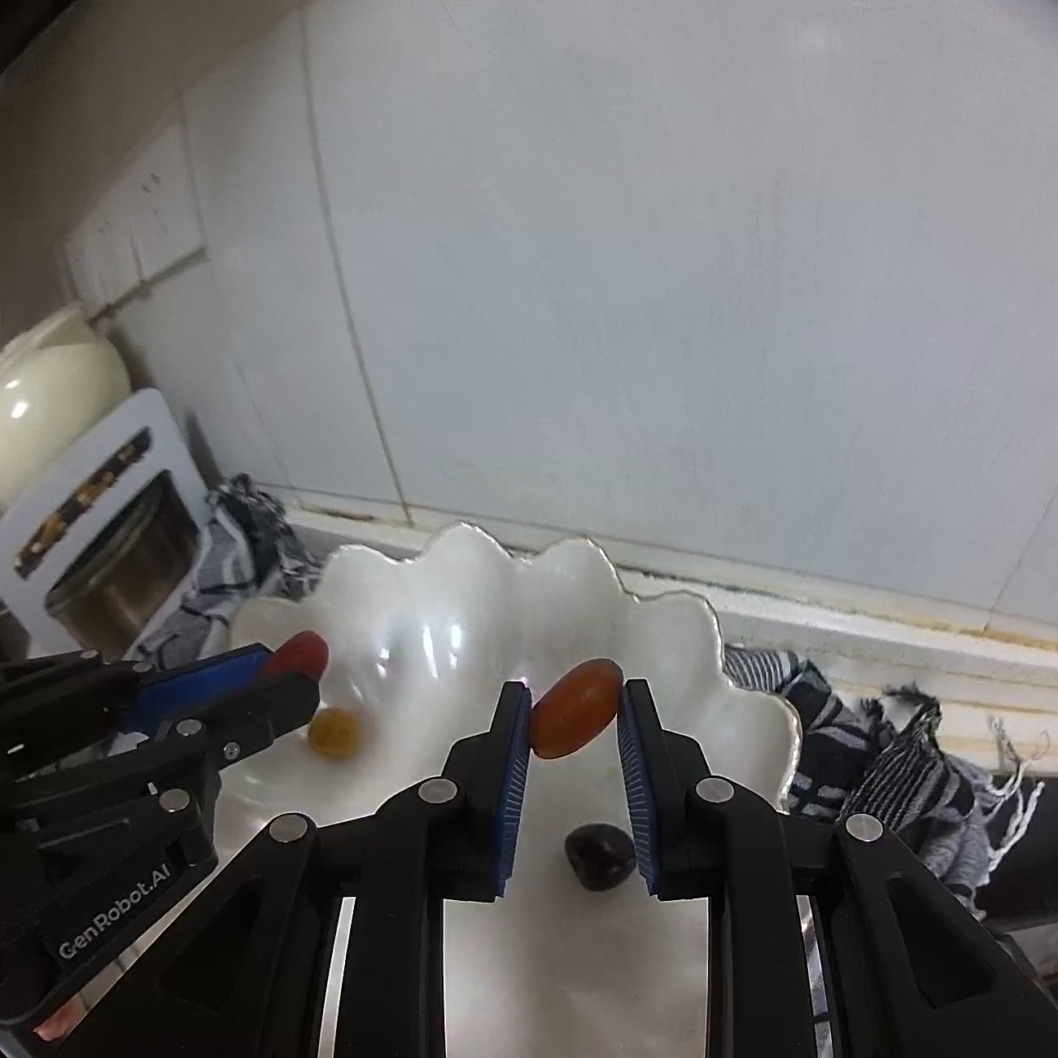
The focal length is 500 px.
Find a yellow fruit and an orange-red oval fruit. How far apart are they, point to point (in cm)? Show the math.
Yellow fruit: at (335, 731), depth ≈ 21.5 cm
Orange-red oval fruit: at (575, 706), depth ≈ 11.6 cm
Gap across the image ≈ 12.7 cm
Depth gap = 21.5 − 11.6 = 9.9 cm
Distance = √(gap across the image² + depth gap²) = √(12.7² + 9.9²) = 16.1 cm
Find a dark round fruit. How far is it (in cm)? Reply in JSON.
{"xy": [600, 855], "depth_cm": 16.9}
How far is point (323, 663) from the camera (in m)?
0.145
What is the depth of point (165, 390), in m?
0.285
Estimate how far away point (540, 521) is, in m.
0.260
